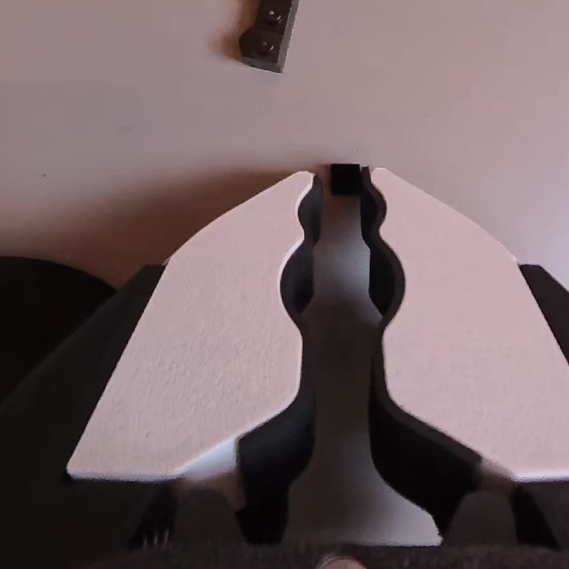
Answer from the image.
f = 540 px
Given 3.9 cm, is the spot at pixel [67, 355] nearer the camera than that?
no

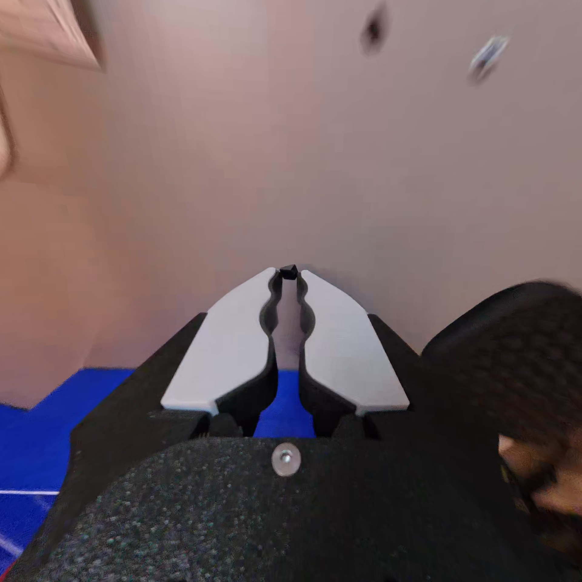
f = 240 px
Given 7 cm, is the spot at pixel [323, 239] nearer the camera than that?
no

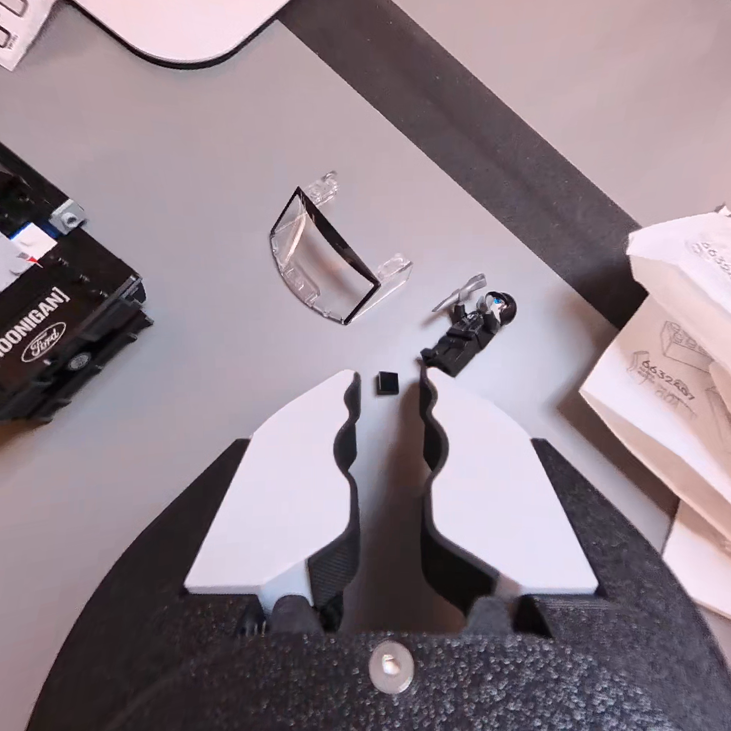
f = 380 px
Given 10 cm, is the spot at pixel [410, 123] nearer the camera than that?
no

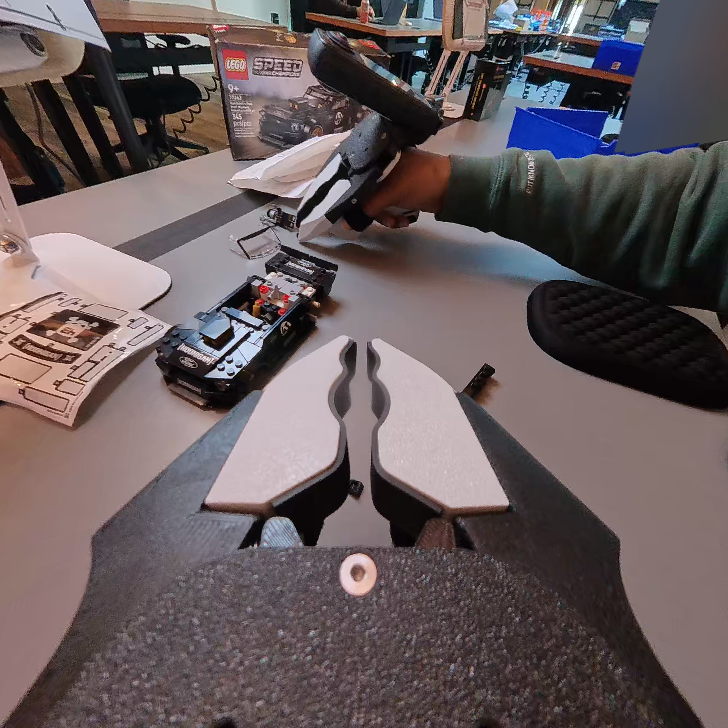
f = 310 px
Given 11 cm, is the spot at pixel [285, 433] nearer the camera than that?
yes

